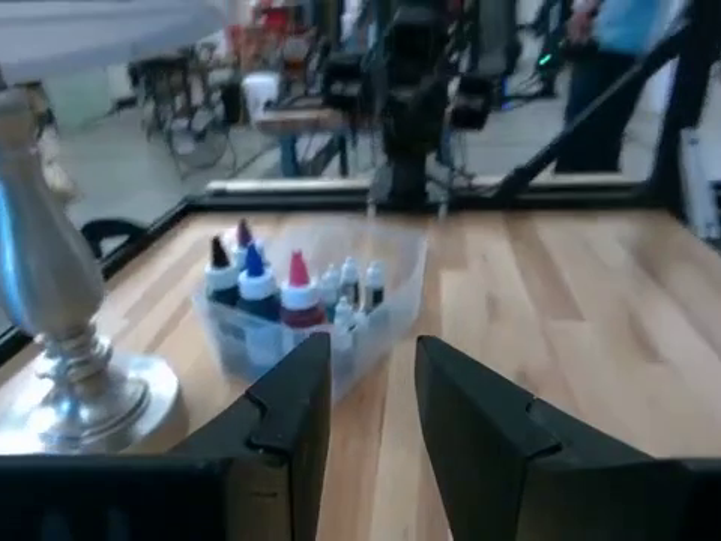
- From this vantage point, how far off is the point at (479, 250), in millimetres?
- 615 millimetres
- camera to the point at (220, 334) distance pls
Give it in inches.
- 15.4 inches
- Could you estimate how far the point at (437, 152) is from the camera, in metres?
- 0.751 metres
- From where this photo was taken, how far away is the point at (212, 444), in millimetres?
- 59 millimetres
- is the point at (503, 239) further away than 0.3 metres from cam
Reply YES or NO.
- YES
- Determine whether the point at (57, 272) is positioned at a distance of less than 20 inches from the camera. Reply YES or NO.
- YES
